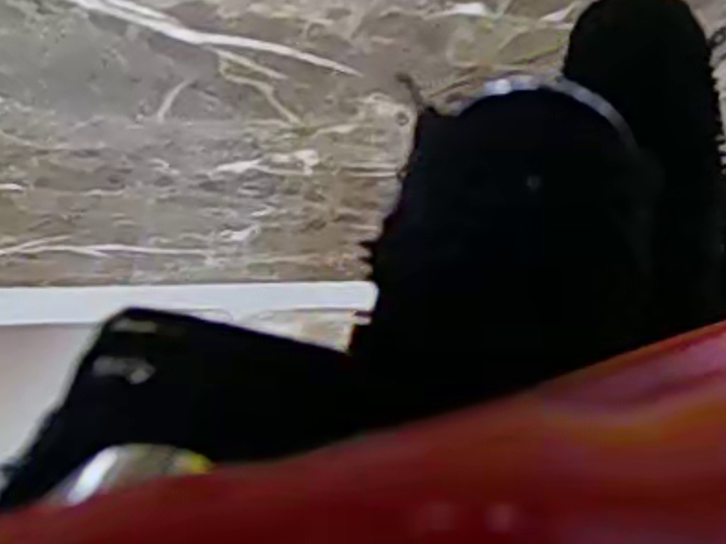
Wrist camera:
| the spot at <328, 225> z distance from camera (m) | 0.471 |
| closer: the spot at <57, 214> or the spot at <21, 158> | spot at <21, 158> |
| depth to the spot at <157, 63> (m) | 0.326 |
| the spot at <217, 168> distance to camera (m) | 0.412 |
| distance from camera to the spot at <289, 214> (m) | 0.463 |
